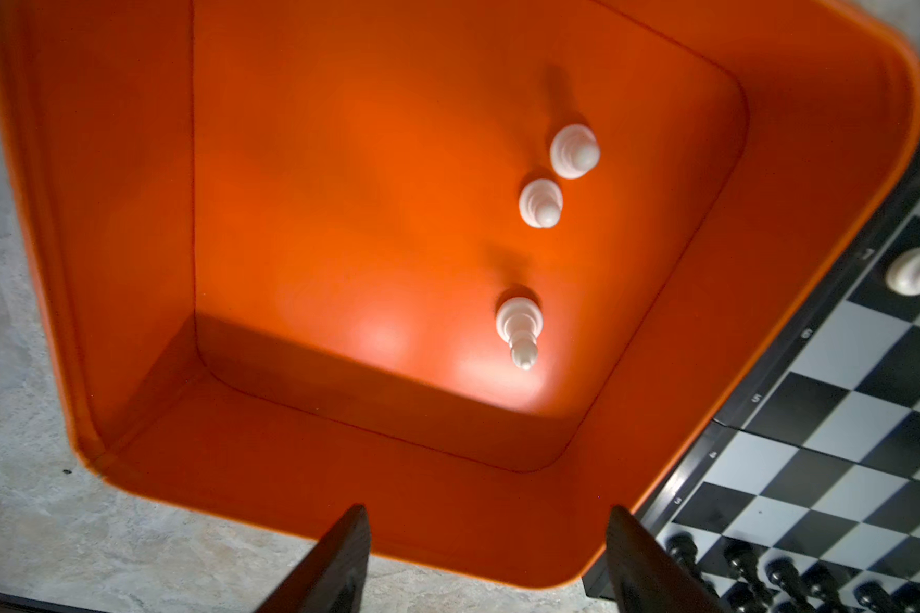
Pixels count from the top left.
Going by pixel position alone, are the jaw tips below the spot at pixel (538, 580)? no
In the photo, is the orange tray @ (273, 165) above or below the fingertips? above
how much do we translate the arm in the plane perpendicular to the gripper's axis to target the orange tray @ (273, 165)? 3.0 inches left, 3.1 inches up
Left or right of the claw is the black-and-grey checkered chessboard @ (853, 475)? right
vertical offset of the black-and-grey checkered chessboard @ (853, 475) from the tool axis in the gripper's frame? 2.1 inches down
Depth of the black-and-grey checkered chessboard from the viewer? approximately 6.8 inches
